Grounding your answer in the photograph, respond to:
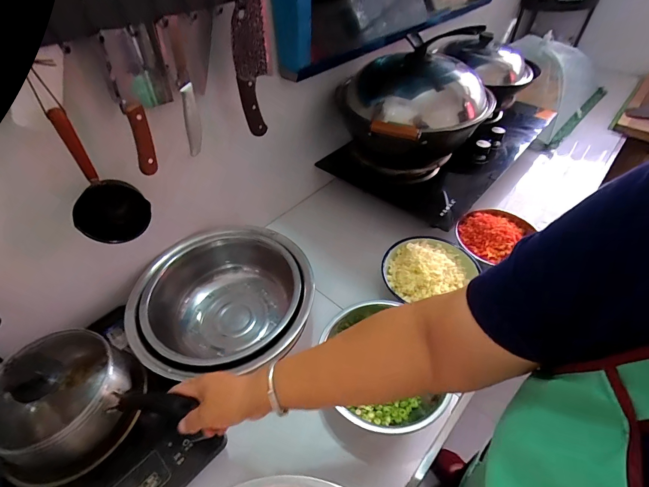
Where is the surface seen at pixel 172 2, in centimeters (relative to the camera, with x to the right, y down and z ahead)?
(-21.0, -33.2, 46.6)

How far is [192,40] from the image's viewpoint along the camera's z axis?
0.522m

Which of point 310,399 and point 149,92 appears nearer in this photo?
point 310,399

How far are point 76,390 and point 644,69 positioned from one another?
208.9 centimetres

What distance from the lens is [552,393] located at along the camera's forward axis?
21.2 centimetres

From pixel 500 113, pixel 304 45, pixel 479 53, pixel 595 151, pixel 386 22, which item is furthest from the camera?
pixel 386 22

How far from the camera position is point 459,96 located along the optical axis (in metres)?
0.723

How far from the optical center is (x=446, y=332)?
0.300 m

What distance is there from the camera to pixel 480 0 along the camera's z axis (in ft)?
3.025

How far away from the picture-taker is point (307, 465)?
531 millimetres

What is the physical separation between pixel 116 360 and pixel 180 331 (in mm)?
106

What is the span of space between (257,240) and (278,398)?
39.9 centimetres

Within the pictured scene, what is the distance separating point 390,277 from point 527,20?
1.303 meters

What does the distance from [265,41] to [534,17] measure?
4.331 feet

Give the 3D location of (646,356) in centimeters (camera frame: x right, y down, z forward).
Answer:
(14.6, 5.1, 15.4)

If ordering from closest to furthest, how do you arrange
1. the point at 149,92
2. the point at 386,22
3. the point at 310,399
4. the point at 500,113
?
the point at 310,399 → the point at 149,92 → the point at 500,113 → the point at 386,22

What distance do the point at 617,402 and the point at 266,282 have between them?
62.2cm

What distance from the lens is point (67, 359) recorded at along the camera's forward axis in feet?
1.730

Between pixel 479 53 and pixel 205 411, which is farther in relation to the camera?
pixel 479 53

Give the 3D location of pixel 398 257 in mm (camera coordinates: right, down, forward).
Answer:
(160, 30, 726)

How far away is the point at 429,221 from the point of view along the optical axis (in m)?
0.784

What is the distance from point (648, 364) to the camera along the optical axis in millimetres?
154

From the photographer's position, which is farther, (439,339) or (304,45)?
(304,45)
